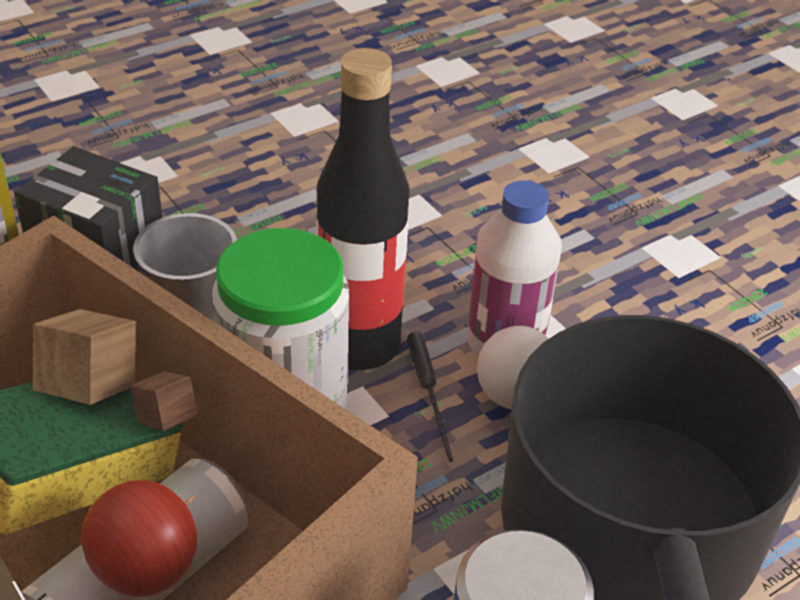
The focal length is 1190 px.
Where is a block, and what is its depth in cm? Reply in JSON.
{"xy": [83, 356], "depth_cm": 66.6}
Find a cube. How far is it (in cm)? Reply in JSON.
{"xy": [164, 400], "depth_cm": 66.7}
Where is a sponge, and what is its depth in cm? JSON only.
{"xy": [72, 453], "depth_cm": 64.5}
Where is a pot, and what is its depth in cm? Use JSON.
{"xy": [652, 456], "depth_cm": 78.5}
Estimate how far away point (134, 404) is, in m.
0.682
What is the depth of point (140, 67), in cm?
111.7
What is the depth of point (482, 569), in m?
0.573
